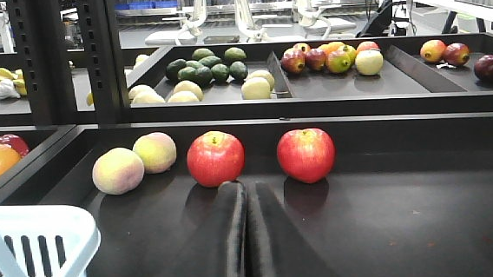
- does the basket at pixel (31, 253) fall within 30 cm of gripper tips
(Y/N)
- N.
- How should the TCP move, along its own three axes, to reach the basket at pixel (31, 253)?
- Left by 19.8 cm, down by 20.5 cm, forward by 23.4 cm.
